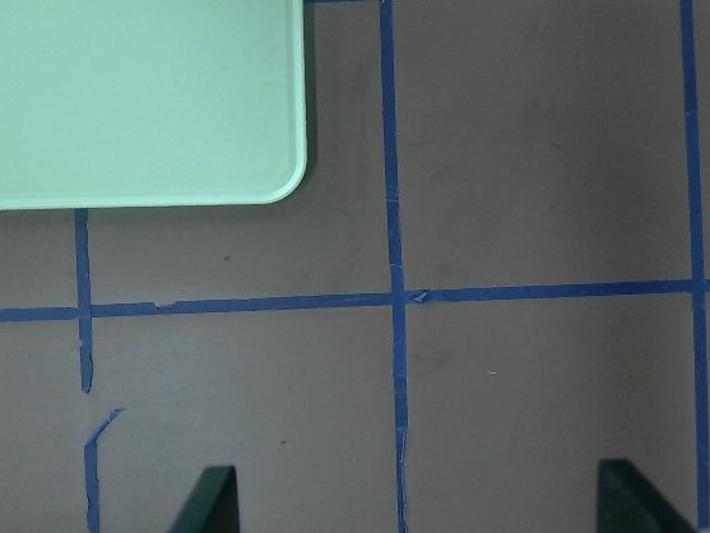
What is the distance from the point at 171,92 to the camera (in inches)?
18.19

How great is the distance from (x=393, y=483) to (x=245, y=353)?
0.158 meters

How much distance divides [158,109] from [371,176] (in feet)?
0.569

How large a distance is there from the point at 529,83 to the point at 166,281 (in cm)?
32.6

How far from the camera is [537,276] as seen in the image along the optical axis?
46.8 centimetres

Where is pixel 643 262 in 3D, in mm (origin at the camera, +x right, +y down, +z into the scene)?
(230, -4, 467)

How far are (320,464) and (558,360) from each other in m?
0.208

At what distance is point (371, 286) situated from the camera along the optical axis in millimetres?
469

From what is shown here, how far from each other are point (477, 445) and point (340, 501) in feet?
0.388

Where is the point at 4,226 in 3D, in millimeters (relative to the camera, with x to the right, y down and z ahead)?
(-274, -32, 468)

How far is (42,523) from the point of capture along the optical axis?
1.568 feet

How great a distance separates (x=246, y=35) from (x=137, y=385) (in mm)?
288

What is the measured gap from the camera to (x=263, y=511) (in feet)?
1.564

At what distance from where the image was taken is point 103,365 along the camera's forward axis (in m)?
0.473

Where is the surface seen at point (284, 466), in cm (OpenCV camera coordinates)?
(-5.6, 16.0, 47.5)

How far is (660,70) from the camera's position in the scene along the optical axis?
461 mm

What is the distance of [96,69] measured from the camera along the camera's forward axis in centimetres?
46.0

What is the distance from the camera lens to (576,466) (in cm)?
47.4
